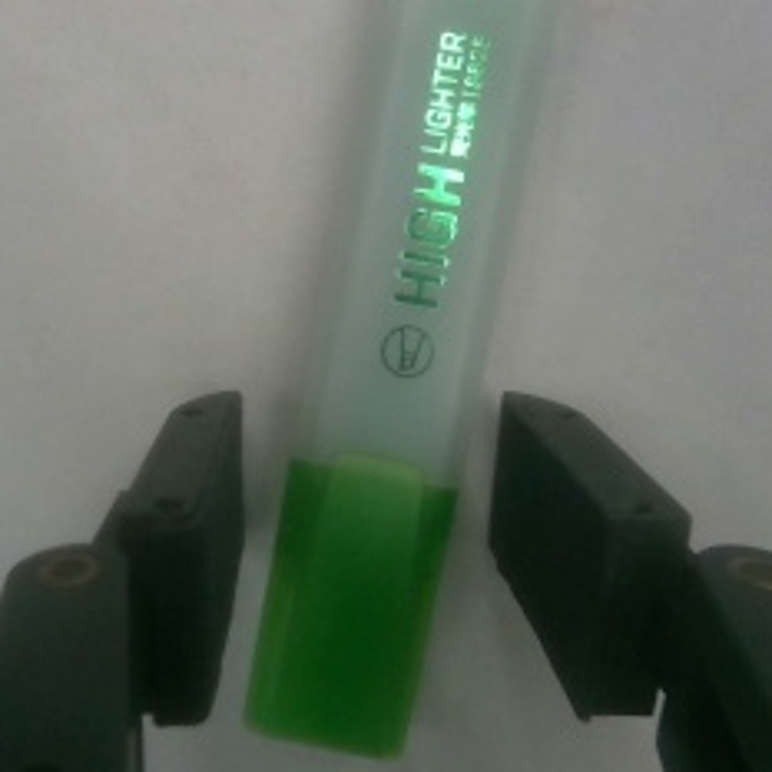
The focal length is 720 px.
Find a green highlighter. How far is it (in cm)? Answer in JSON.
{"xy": [369, 488], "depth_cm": 9.8}
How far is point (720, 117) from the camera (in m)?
0.109
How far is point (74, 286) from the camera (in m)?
0.113
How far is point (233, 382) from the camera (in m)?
0.112
